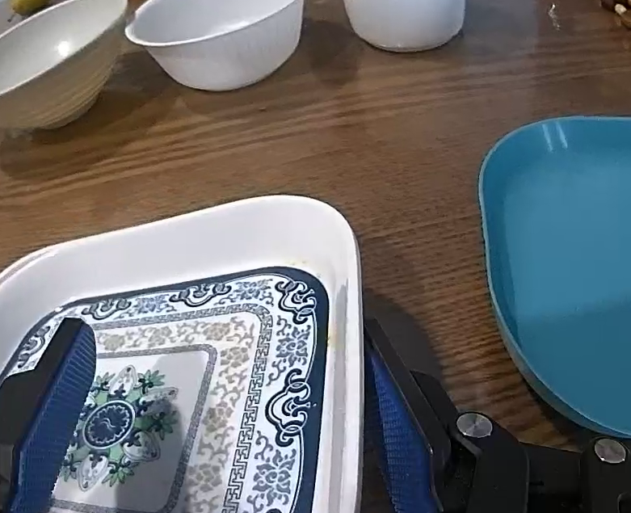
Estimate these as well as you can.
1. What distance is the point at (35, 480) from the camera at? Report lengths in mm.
70 mm
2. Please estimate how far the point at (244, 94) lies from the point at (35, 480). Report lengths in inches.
9.4 in
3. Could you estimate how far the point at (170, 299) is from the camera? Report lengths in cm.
15.4 cm
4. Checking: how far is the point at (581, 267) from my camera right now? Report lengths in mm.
159 mm
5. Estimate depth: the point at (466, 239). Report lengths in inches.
7.1 in
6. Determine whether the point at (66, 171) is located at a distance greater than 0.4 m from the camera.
no
